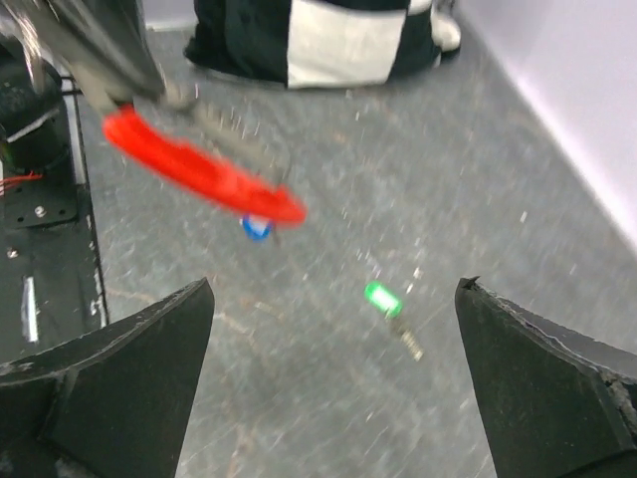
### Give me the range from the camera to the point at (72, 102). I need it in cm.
Estimated at 57.6 centimeters.

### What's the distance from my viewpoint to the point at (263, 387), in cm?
The point at (263, 387) sits about 44.1 centimeters away.

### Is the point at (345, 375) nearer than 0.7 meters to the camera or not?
Yes.

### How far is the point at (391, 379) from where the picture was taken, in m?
It's about 0.465 meters away.

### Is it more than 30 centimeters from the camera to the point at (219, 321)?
Yes.

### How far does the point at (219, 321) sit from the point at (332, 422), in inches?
I get 6.3 inches.

